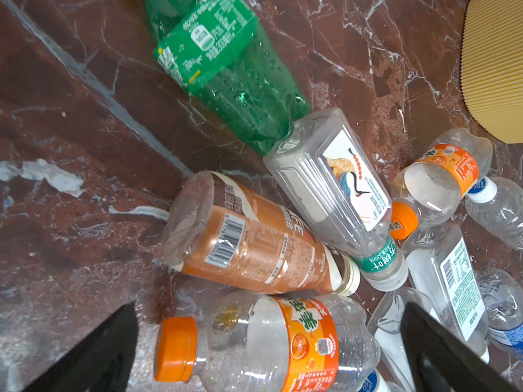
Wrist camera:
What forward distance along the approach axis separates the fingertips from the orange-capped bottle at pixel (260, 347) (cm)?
3.5 cm.
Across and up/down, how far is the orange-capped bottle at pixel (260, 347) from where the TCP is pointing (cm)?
Left by 0.4 cm / down by 7.1 cm.
